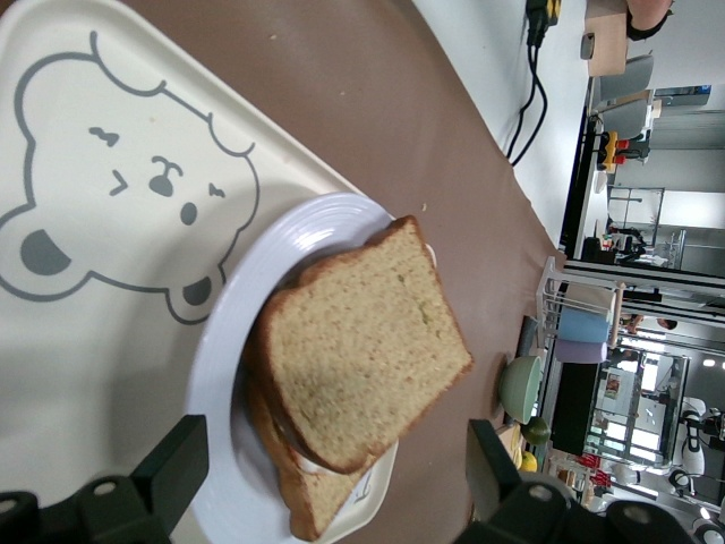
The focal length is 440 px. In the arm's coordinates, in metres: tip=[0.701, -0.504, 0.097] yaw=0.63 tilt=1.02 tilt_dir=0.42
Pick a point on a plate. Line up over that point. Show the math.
Plate: at (240, 507)
Where the gripper would land: (215, 395)
Error right in the picture ≈ 0.007 m
Error up in the picture ≈ -0.068 m
Picture right, in the arm's axes = (cos(yaw), sin(yaw)) = (cos(0.63), sin(0.63)) = (0.808, 0.589)
Picture up, in the arm's axes = (-sin(yaw), cos(yaw)) = (-0.589, 0.808)
Move = error right * picture right + error up * picture up = 0.007 * (0.808, 0.589) + (-0.068) * (-0.589, 0.808) = (0.046, -0.051) m
New position = tip + move = (0.701, -0.504) + (0.046, -0.051) = (0.747, -0.555) m
Length of the move = sqrt(0.046^2 + (-0.051)^2) = 0.069 m
Lined up before moving (within 0.02 m)? 0.069 >= 0.02, so no
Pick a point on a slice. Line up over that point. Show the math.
Slice: at (358, 346)
Where the gripper would land: (215, 395)
Error right in the picture ≈ 0.076 m
Error up in the picture ≈ 0.001 m
Picture right, in the arm's axes = (cos(yaw), sin(yaw)) = (cos(0.63), sin(0.63)) = (0.808, 0.589)
Picture up, in the arm's axes = (-sin(yaw), cos(yaw)) = (-0.589, 0.808)
Move = error right * picture right + error up * picture up = 0.076 * (0.808, 0.589) + 0.001 * (-0.589, 0.808) = (0.061, 0.046) m
New position = tip + move = (0.701, -0.504) + (0.061, 0.046) = (0.762, -0.458) m
Length of the move = sqrt(0.061^2 + 0.046^2) = 0.076 m
Lined up before moving (within 0.02 m)? 0.076 >= 0.02, so no
